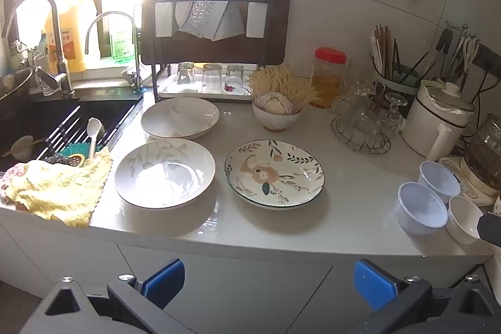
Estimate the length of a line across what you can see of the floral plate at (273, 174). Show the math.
Actual span ≈ 18.2 cm
Opposite edges: (225, 174), (323, 174)
Span in the image = 323 - 225 = 98 px
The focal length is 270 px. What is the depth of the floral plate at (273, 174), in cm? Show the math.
Depth = focal length * actual span / span in the image = 270 * 18.2 / 98 = 50.1 cm
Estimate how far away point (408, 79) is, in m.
0.702
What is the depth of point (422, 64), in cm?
71.1
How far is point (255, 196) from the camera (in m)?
0.472
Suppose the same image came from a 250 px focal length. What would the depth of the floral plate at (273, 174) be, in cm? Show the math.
Depth = focal length * actual span / span in the image = 250 * 18.2 / 98 = 46.4 cm
